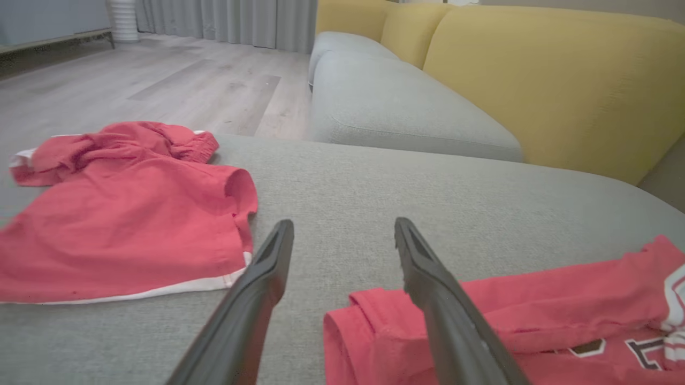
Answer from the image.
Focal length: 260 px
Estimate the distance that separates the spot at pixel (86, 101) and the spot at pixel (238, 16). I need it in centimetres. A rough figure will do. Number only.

253

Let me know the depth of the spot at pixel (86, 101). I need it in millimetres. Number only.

1280

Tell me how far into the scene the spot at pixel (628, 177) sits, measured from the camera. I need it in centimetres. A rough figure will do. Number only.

66

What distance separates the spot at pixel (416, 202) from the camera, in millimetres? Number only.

296

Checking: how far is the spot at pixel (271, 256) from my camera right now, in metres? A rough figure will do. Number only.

0.08

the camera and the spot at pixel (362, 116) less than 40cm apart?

no

